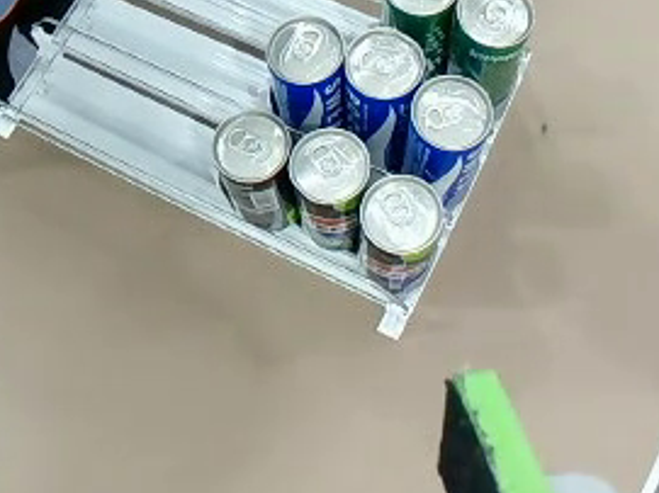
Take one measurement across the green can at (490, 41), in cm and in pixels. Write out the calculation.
Physical span ≈ 4.9 cm
Opposite edges: (454, 30), (524, 52)
Span in pixels = √((524 - 454)² + (52 - 30)²) = 73 px
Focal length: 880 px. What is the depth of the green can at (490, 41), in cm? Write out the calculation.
Distance = focal length · physical span / span in pixels = 880 · 4.9 / 73 = 59.1 cm
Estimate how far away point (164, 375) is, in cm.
63.3
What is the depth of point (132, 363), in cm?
63.9
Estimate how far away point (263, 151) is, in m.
0.559
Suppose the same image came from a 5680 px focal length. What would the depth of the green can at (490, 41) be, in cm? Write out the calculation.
Distance = focal length · physical span / span in pixels = 5680 · 4.9 / 73 = 381.3 cm
